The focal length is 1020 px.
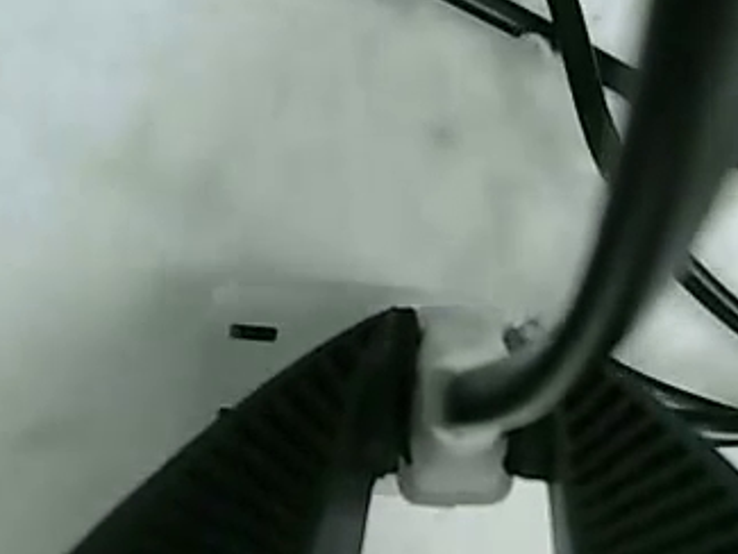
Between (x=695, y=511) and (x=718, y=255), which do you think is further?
(x=718, y=255)

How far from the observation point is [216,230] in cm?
17.2

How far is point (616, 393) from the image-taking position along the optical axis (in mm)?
113

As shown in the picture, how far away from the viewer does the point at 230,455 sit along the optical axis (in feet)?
0.348

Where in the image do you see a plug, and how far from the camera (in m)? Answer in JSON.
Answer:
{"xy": [443, 446], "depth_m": 0.124}

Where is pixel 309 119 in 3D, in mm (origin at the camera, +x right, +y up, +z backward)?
(-10, 26, -172)

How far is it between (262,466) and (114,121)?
0.089 metres

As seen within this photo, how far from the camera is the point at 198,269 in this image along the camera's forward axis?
0.562 feet

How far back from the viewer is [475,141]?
16.9 cm

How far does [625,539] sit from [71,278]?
109mm

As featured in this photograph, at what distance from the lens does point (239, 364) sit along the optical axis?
6.66 inches

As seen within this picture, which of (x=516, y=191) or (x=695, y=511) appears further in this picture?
(x=516, y=191)

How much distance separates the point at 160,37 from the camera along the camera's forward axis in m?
0.175

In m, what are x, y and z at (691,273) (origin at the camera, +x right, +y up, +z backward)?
(0.050, 0.000, -0.156)

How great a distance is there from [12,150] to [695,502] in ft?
0.416

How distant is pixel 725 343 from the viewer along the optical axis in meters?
0.162

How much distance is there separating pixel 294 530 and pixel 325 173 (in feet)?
0.278
